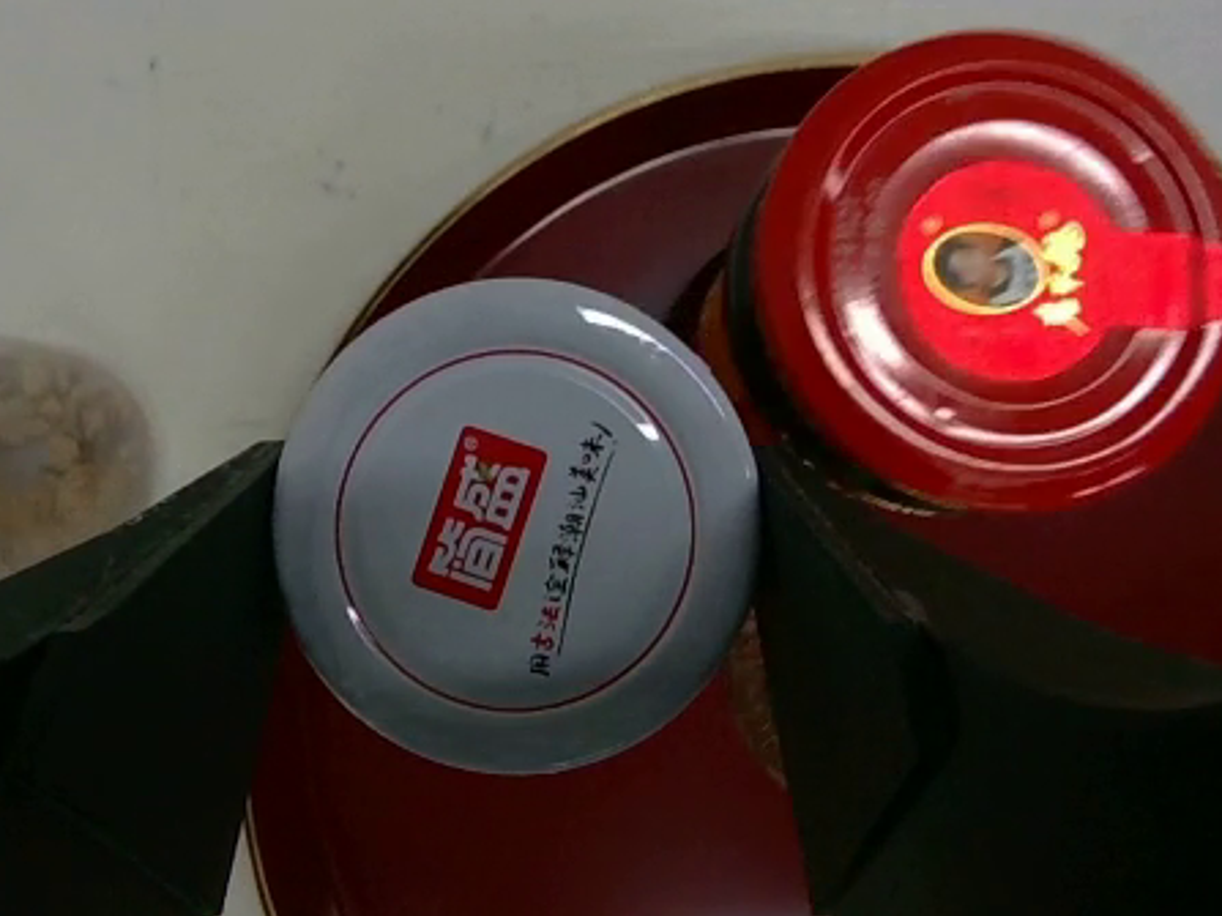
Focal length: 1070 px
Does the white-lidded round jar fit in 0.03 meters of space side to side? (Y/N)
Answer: N
